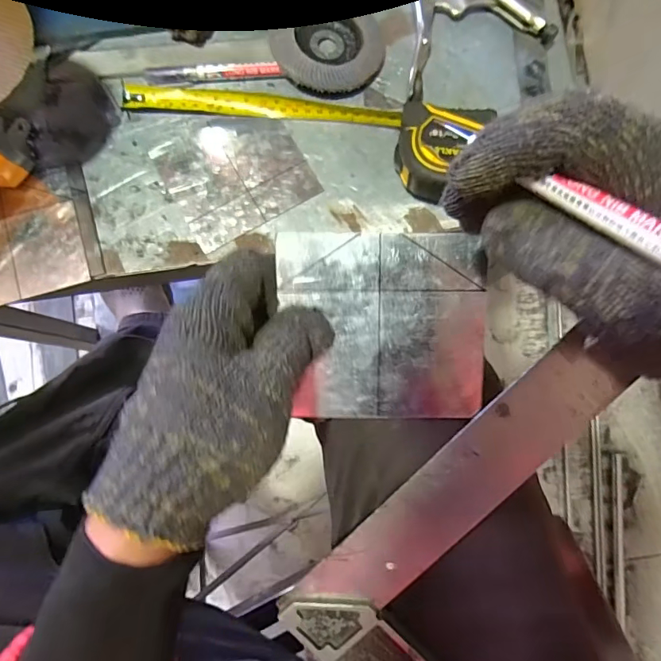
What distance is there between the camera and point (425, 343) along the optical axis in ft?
0.811

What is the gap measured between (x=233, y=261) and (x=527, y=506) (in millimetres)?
221

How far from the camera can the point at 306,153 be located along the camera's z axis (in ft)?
1.244

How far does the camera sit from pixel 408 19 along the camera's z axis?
1.314 ft

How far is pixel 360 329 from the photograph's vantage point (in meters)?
0.246

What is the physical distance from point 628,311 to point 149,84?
1.270ft

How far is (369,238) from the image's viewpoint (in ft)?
0.777

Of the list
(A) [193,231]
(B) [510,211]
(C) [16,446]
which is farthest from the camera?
(C) [16,446]

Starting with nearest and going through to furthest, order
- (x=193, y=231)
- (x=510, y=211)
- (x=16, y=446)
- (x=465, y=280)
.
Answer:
1. (x=510, y=211)
2. (x=465, y=280)
3. (x=193, y=231)
4. (x=16, y=446)

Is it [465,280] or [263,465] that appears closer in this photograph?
[263,465]

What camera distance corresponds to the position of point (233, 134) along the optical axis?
14.87 inches

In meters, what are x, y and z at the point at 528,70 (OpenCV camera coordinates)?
(0.167, -0.219, 0.386)

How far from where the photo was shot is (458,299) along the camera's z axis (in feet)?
0.796

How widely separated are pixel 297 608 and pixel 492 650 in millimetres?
114

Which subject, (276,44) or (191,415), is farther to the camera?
(276,44)

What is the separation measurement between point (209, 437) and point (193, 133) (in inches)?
11.46

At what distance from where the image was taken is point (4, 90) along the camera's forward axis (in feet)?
0.960

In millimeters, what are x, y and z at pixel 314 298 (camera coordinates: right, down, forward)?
(-9, -17, 243)

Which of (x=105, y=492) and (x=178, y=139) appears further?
(x=178, y=139)

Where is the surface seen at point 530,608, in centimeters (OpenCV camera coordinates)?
(11.1, 15.5, 25.5)

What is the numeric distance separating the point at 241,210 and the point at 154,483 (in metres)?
0.249

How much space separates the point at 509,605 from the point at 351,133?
352 mm

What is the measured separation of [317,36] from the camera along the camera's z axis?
0.385 m
